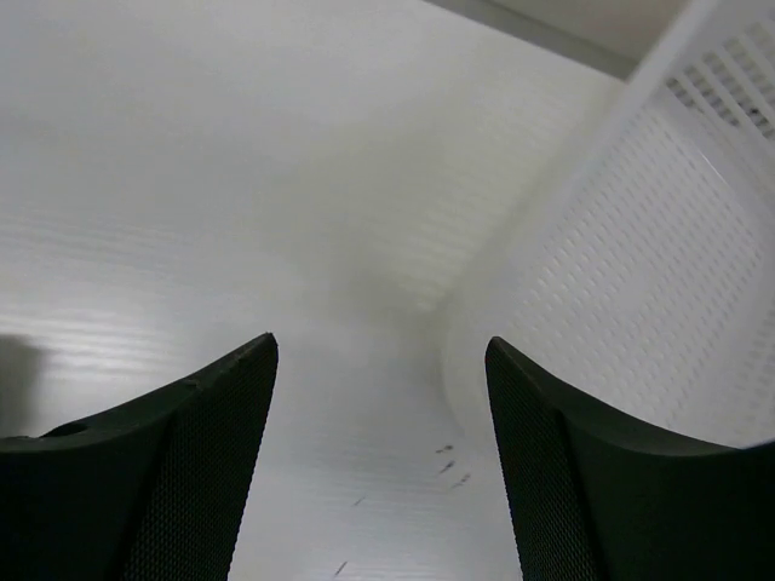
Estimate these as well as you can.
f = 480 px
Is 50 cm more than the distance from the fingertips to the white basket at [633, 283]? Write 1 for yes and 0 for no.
1
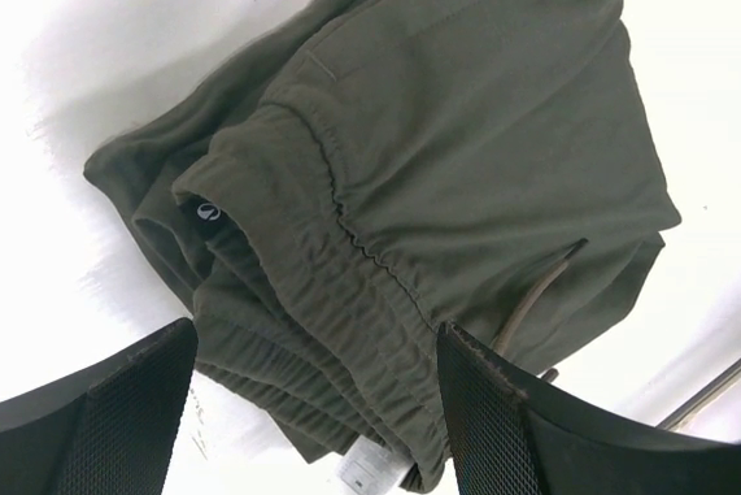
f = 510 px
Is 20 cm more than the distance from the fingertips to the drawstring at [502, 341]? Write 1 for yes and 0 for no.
1
